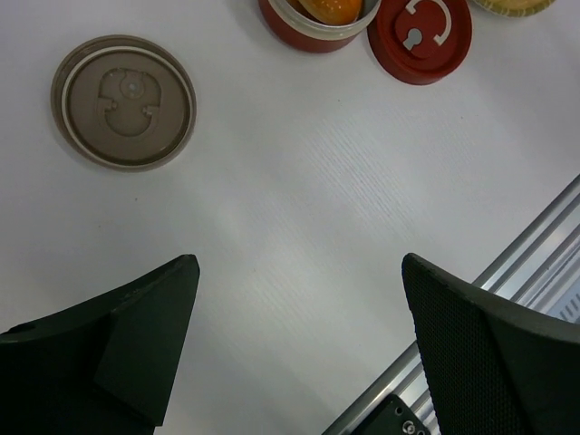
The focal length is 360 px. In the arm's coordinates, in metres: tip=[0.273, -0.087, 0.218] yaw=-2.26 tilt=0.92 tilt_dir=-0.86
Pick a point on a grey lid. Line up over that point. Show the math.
Grey lid: pixel (123, 101)
Going straight down, the gripper lands at: (254, 245)
Gap right in the picture ≈ -0.118 m
Gap up in the picture ≈ 0.129 m
Picture right, in the arm's axes = (cos(yaw), sin(yaw)) = (cos(-2.26), sin(-2.26)) = (-0.636, -0.772)
Picture up, in the arm's axes = (-sin(yaw), cos(yaw)) = (0.772, -0.636)
Move = gap right × picture right + gap up × picture up = -0.118 × (-0.636, -0.772) + 0.129 × (0.772, -0.636) = (0.175, 0.009) m
New position = tip + move = (0.273, -0.087) + (0.175, 0.009) = (0.448, -0.078) m
Length of the move = √(0.175² + 0.009²) = 0.175 m
Lined up to begin with (within 0.02 m)? 0.175 ≥ 0.02, so no
